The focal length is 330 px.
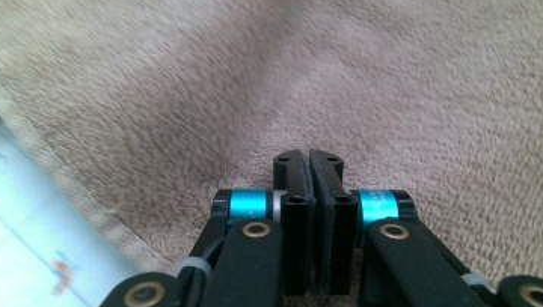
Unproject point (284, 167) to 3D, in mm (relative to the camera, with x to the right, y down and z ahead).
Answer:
(4, 4, 94)

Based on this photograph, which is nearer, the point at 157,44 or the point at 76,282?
the point at 76,282

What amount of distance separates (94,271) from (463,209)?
115mm

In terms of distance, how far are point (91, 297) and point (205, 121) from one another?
65mm

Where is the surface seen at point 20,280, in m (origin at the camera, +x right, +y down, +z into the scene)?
(-0.077, 0.039, 0.098)

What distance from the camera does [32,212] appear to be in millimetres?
109

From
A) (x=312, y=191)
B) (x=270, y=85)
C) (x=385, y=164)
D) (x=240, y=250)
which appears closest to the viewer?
(x=240, y=250)

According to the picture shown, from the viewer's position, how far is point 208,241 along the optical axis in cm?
7.4

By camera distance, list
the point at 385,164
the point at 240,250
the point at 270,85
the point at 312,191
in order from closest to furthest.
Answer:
1. the point at 240,250
2. the point at 312,191
3. the point at 385,164
4. the point at 270,85

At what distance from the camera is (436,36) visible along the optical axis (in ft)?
0.545

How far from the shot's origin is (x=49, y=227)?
4.19 inches

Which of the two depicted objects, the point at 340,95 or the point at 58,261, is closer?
the point at 58,261

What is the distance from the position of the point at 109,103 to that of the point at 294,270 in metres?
0.077

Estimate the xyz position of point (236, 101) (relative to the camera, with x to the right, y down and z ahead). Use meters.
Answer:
(-0.013, -0.020, 0.125)

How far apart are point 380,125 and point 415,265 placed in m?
0.076

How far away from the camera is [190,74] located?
5.29 inches

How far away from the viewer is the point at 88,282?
98mm

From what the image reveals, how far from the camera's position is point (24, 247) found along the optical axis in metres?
0.103

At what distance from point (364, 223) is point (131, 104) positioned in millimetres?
82

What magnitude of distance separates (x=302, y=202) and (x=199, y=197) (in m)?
0.035

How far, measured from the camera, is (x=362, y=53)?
0.162 meters

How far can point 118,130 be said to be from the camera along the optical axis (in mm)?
99

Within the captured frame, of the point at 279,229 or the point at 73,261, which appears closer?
the point at 279,229
